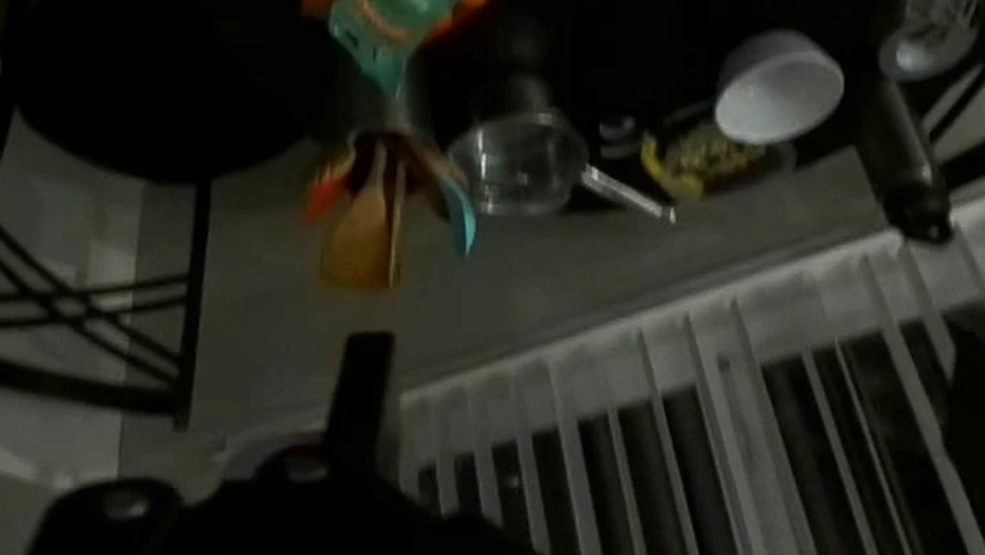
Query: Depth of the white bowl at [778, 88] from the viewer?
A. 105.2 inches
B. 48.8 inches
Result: B. 48.8 inches
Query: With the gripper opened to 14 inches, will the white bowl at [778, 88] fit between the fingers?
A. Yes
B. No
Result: A. Yes
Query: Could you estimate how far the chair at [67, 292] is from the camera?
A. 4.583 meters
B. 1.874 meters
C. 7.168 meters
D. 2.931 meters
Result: B. 1.874 meters
